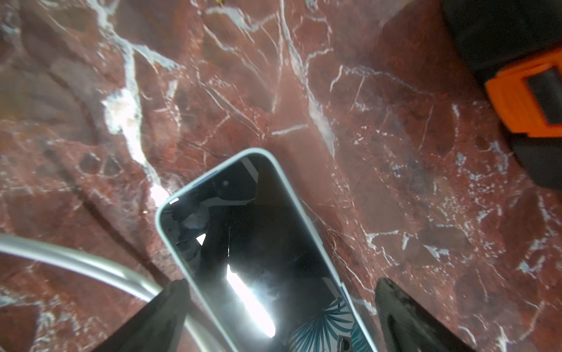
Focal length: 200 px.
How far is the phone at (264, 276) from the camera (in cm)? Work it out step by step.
Physical span ≈ 8.1 cm
Opposite edges: (206, 309), (322, 244)
Span in pixels = sqrt((322 - 206)^2 + (309 - 244)^2) = 133 px
Depth = focal length * physical span / span in pixels = 200 * 8.1 / 133 = 12.2 cm
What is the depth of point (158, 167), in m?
0.115
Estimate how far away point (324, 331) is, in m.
0.126
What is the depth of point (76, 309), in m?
0.122
